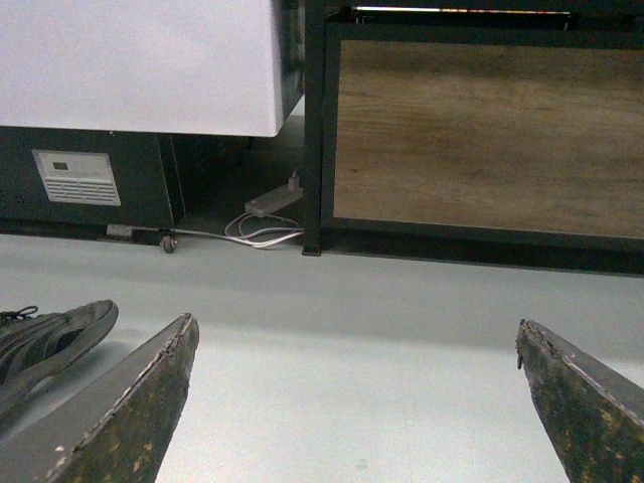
Of the surface at x=591, y=404 and the surface at x=479, y=58, the one nearer the lens is the surface at x=591, y=404.
Of the surface at x=304, y=459 and the surface at x=390, y=372, the one nearer the lens is the surface at x=304, y=459.
The surface at x=639, y=147 is at a depth of eight hundred thirty millimetres.
Going straight from the surface at x=628, y=113 to the surface at x=591, y=404 covers nine hundred sixty-nine millimetres.
The Euclidean distance from the surface at x=479, y=58 to the surface at x=399, y=87 measures one hundred sixty-three millimetres.
The surface at x=399, y=87 has a depth from the camera of eight hundred fourteen millimetres.
The range from the camera to the surface at x=628, y=113 is eight hundred two millimetres.
